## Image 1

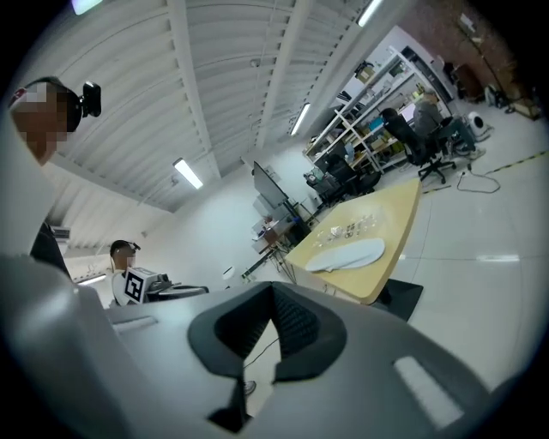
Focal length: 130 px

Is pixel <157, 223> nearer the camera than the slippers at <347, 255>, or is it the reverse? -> The slippers at <347, 255> is in front.
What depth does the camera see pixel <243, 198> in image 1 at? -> Somewhere near 11.8 ft.
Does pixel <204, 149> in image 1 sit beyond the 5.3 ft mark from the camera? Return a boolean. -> true
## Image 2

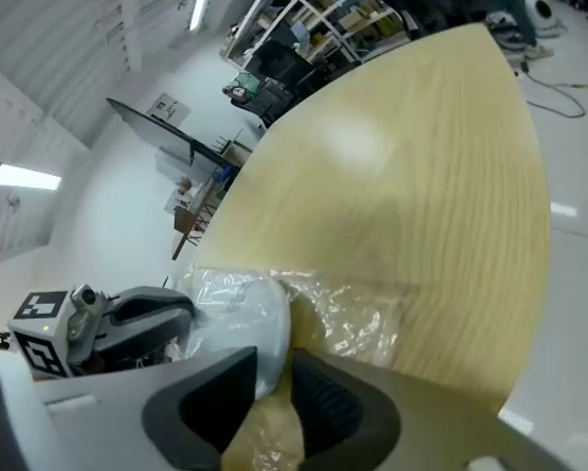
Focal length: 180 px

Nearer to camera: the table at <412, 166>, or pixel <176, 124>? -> The table at <412, 166> is in front.
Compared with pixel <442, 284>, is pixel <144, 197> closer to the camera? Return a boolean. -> false
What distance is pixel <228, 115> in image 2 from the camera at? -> 9.5 ft or so.
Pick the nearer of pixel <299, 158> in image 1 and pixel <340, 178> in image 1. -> Pixel <340, 178> in image 1 is closer.
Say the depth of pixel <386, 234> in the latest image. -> Approximately 0.3 ft.
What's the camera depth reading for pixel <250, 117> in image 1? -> Somewhere near 7.8 ft.
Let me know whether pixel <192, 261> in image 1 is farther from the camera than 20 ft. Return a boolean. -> false
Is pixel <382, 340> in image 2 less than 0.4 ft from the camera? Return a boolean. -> true
